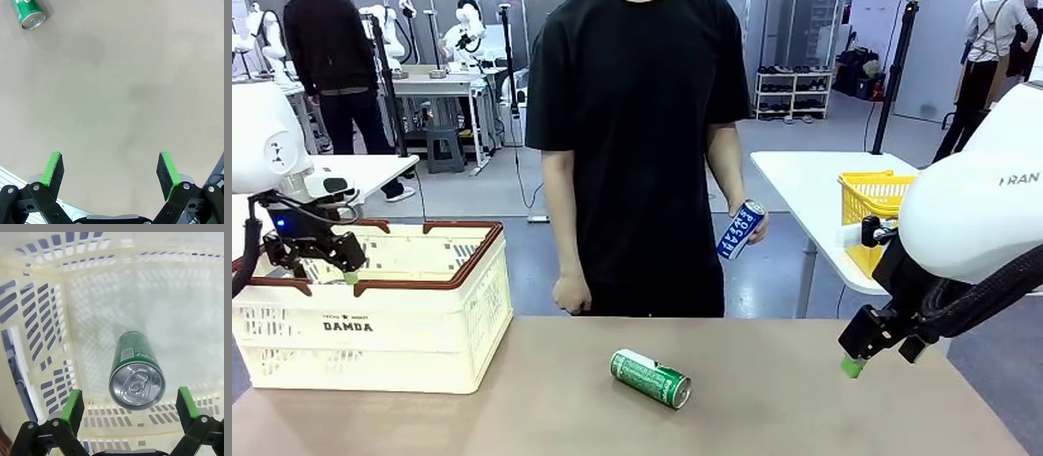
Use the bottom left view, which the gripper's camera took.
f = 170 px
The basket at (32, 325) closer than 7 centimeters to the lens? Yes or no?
No.
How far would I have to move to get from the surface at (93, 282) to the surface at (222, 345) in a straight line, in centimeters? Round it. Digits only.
24
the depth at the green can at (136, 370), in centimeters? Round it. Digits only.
15
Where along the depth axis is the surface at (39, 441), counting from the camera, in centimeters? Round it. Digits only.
8
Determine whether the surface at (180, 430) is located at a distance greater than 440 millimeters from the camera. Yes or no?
No.
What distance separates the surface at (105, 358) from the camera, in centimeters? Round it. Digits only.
28
